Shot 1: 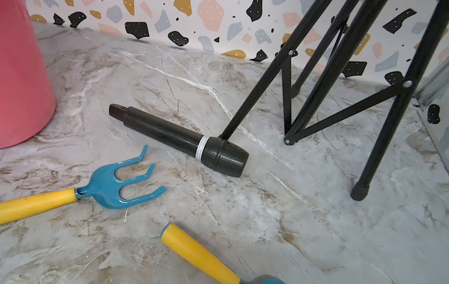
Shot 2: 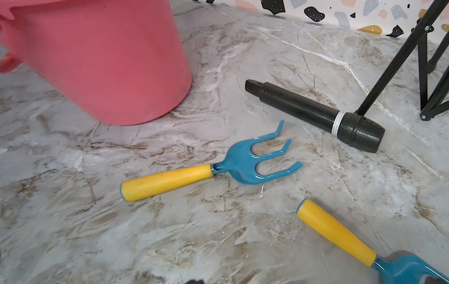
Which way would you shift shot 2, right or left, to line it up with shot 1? left
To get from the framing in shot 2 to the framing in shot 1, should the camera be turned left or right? right
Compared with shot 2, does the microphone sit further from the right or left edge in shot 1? right
